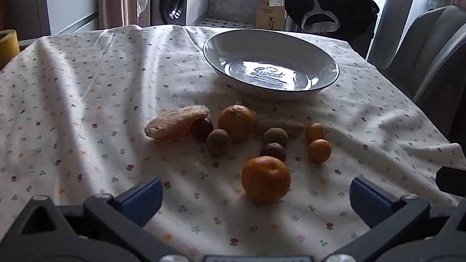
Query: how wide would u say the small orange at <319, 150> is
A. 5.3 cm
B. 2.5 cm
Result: B.
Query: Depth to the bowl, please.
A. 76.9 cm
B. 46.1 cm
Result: B.
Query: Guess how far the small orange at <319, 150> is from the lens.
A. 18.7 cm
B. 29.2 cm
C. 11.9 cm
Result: B.
